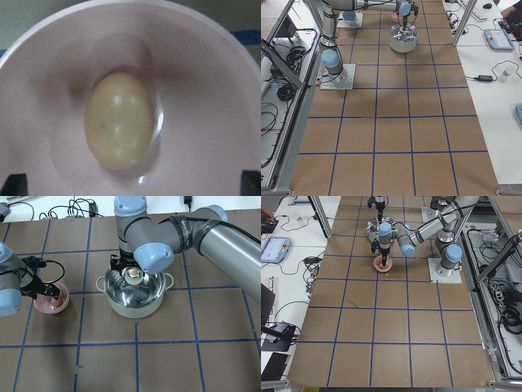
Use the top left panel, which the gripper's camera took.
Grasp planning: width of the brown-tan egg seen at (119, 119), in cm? 4.1 centimeters.
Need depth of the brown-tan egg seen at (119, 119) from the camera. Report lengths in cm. 19.9 centimeters.
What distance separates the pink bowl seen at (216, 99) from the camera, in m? 0.208 meters.
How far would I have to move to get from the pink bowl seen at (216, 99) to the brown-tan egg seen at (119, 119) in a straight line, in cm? 6.0 centimeters.
